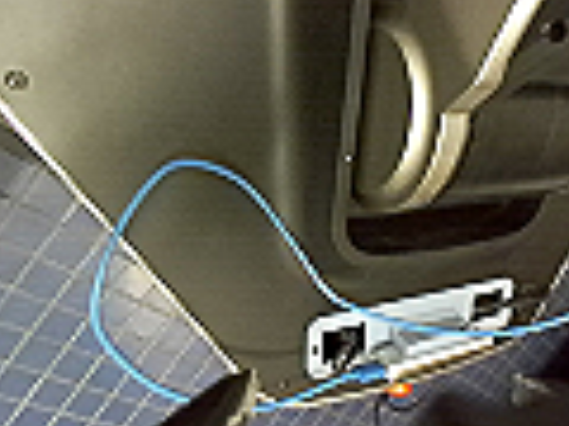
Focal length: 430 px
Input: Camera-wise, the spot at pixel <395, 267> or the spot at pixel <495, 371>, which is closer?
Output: the spot at pixel <395, 267>
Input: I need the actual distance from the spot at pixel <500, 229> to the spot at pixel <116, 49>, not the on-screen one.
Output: roughly 32 centimeters
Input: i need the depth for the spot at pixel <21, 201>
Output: roughly 52 centimeters
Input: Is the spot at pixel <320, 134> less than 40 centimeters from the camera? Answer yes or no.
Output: yes
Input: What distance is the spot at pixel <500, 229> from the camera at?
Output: roughly 35 centimeters
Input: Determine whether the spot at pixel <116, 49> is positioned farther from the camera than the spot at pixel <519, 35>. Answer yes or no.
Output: yes
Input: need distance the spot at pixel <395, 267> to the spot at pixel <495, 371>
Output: roughly 99 centimeters
